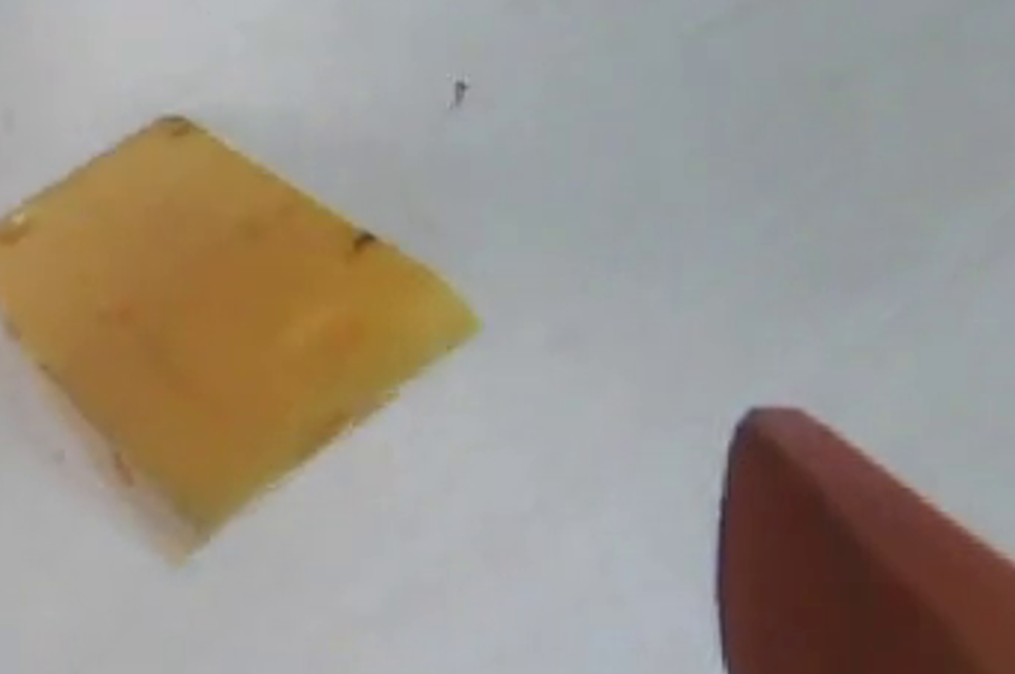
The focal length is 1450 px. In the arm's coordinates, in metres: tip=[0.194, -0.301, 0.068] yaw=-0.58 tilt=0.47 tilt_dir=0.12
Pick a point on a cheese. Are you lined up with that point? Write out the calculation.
Cheese: at (214, 332)
Going straight down, the gripper lands at: (292, 503)
Gap right in the picture ≈ -0.001 m
Gap up in the picture ≈ 0.011 m
Picture right, in the arm's axes = (cos(yaw), sin(yaw)) = (cos(-0.58), sin(-0.58)) = (0.836, -0.548)
Picture up, in the arm's axes = (-sin(yaw), cos(yaw)) = (0.548, 0.836)
Move = gap right × picture right + gap up × picture up = -0.001 × (0.836, -0.548) + 0.011 × (0.548, 0.836) = (0.005, 0.010) m
Goal = tip + move = (0.194, -0.301) + (0.005, 0.010) = (0.199, -0.291) m
Distance to move = √(0.005² + 0.010²) = 0.011 m
Lined up (within 0.02 m)? 0.011 < 0.02, so yes
